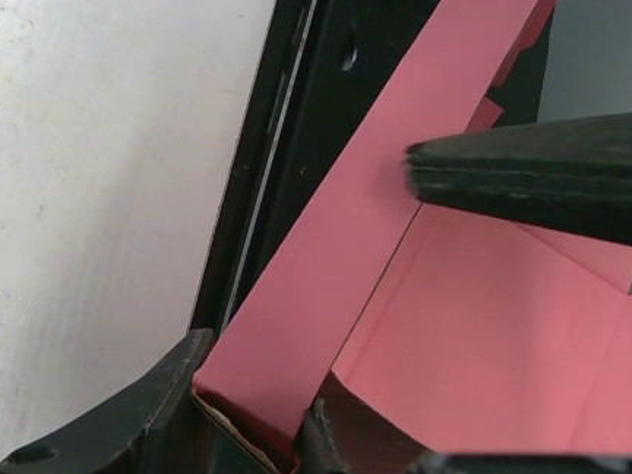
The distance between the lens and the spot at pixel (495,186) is 106 millimeters.
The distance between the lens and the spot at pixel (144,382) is 103 millimeters.
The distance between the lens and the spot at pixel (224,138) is 225 millimeters.
